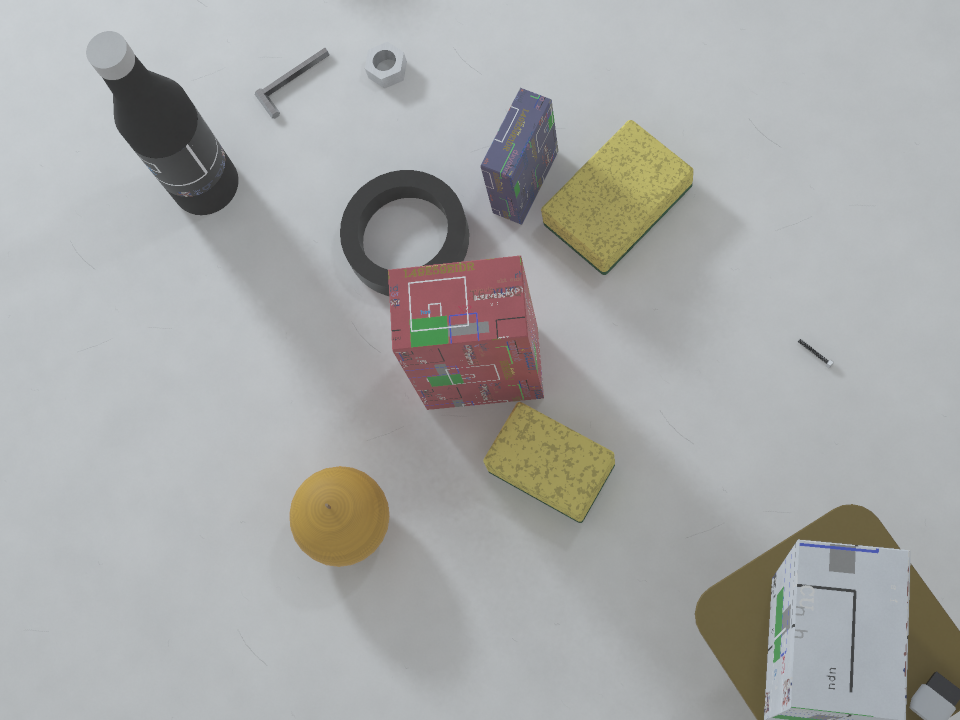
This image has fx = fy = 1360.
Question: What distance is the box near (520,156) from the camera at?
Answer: 1.058 metres

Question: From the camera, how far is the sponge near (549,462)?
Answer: 1.044 metres

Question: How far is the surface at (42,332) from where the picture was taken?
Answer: 1.166 metres

